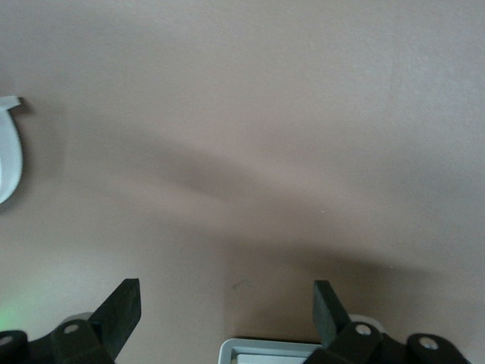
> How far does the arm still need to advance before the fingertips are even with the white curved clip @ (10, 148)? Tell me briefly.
10.0 centimetres along the approach axis.
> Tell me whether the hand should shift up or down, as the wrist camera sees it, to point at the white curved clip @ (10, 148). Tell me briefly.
Up, in the camera frame.
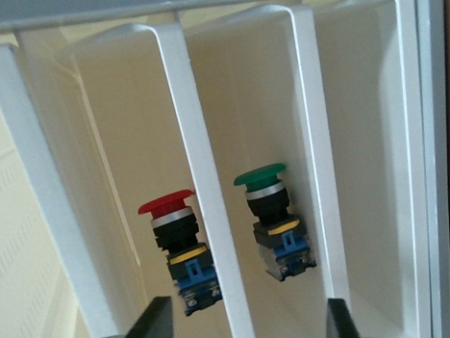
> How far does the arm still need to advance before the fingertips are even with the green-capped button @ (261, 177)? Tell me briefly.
9.8 centimetres along the approach axis.
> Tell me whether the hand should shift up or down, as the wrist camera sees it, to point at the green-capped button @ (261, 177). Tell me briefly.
Up, in the camera frame.
